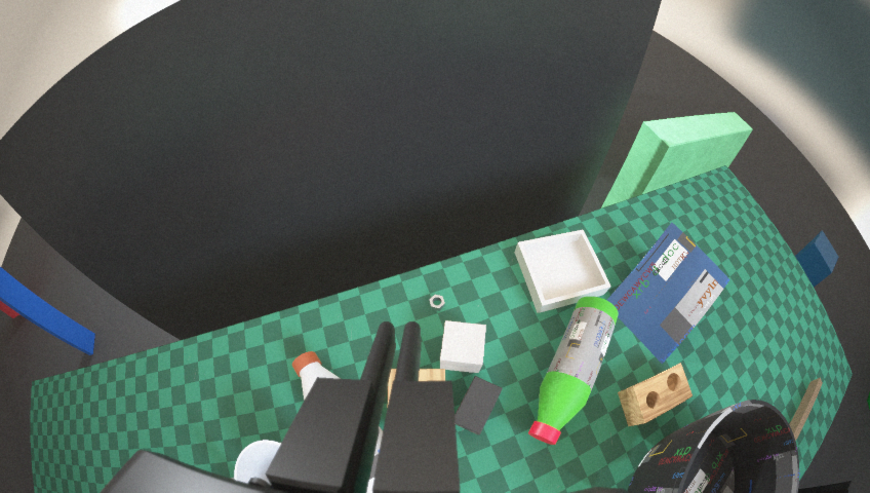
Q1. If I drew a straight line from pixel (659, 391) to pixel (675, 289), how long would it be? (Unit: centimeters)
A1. 14

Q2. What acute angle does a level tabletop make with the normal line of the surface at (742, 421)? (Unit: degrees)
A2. 7

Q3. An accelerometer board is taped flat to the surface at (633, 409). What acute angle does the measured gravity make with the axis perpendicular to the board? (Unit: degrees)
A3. 90

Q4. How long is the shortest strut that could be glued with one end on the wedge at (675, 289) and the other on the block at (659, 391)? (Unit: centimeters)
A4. 1

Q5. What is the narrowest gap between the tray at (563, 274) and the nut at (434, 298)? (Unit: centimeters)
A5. 11

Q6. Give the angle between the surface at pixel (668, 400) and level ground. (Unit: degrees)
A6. 0

